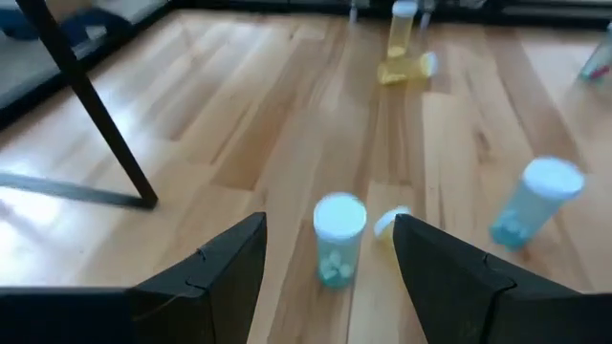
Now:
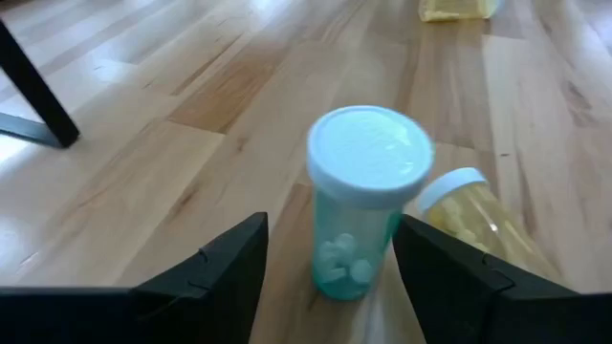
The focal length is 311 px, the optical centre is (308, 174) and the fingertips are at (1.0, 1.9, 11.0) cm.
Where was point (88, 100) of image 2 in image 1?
[154, 173]
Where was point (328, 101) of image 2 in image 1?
[317, 159]
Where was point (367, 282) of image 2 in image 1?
[349, 276]
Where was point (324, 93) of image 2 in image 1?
[314, 151]
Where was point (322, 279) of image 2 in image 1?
[324, 277]
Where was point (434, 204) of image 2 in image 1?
[382, 230]
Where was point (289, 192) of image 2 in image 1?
[299, 225]
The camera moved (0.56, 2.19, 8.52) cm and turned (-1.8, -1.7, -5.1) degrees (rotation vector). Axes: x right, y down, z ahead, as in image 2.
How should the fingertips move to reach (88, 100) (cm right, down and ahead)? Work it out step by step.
Same point in image 1: (154, 173)
Lens distortion: small
Corrected for the turn = (154, 173) rotated by (1.8, 1.7, 5.1) degrees = (166, 150)
Parallax in x = 166 - 88 = 78 px
Pixels from centre = 166 - 308 = -142 px
Depth = (focal length * move right - pixels from centre * move ahead) / parallax = (311 * 0.56 - (-142) * 8.52) / 78 = (174.16 - (-1209.84)) / 78 = 1384 / 78 = 17.7 cm
Right of the camera ≈ -12.7 cm
Down from the camera ≈ -4.3 cm
Offset = (right, down, depth) - fingertips = (-12.7, -4.3, 17.7) - (1.0, 1.9, 11.0) = (-13.7, -6.2, 6.7) cm
Between the fingers? no
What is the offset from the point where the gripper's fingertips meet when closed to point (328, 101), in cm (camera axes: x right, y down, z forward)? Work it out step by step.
Same point in image 1: (317, 159)
Lens distortion: small
Corrected for the turn = (317, 159) rotated by (1.8, 1.7, 5.1) degrees = (328, 150)
Parallax in y = 150 - 101 = 49 px
Pixels from centre = 150 - 174 = -24 px
Depth = (focal length * move down - pixels from centre * move ahead) / parallax = (311 * 2.19 - (-24) * 8.52) / 49 = (681.09 - (-204.48)) / 49 = 885.57 / 49 = 18.1 cm
Right of the camera = (x - centre x) * depth / focal length = (328 - 308) * 18.1 / 311 = 1.2 cm
Down from the camera = (y - centre y) * depth / focal length = (101 - 174) * 18.1 / 311 = -4.2 cm
Offset = (right, down, depth) - fingertips = (1.2, -4.2, 18.1) - (1.0, 1.9, 11.0) = (0.2, -6.1, 7.1) cm
Between the fingers? no
